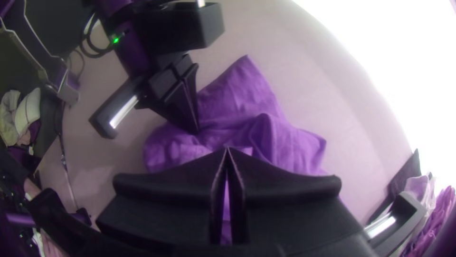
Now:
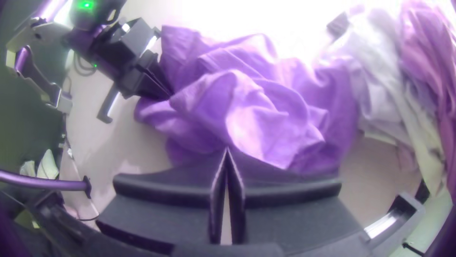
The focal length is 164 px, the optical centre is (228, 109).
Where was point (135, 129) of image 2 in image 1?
hidden
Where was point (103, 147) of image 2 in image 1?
hidden
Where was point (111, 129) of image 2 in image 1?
hidden
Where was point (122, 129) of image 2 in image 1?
hidden
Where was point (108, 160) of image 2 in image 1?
hidden
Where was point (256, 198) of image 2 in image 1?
on the gripper
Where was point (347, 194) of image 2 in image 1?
out of view
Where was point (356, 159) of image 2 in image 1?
out of view
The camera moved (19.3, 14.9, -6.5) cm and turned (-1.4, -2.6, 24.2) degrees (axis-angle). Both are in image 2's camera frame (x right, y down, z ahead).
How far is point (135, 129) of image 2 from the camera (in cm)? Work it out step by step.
Same point in image 1: hidden, so can't triangulate
Depth by eye ≈ 27.2 cm
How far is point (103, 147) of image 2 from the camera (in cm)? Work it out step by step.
Same point in image 1: hidden, so can't triangulate
Depth by eye ≈ 28.7 cm
